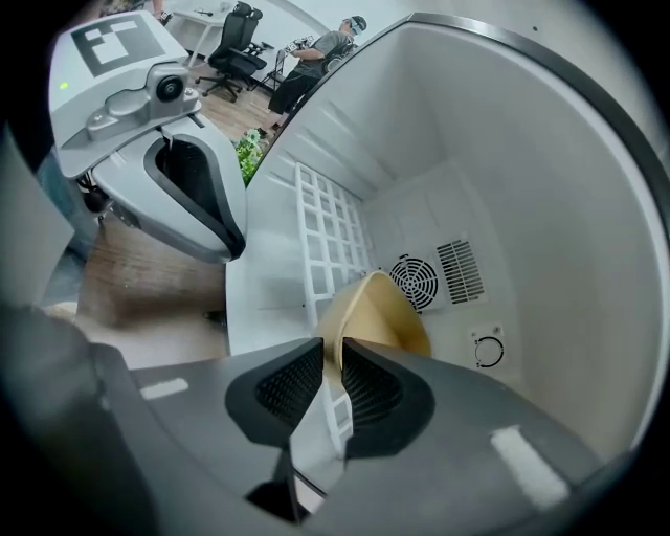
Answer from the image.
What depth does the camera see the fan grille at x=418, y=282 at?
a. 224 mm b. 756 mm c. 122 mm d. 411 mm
a
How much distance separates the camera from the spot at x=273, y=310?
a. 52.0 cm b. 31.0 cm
b
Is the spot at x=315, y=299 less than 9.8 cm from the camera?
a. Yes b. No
b
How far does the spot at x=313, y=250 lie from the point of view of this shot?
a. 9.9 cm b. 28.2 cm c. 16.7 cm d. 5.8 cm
c
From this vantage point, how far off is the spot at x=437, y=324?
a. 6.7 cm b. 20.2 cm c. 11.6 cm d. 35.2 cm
b
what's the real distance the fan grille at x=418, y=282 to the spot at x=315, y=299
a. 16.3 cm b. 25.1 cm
a
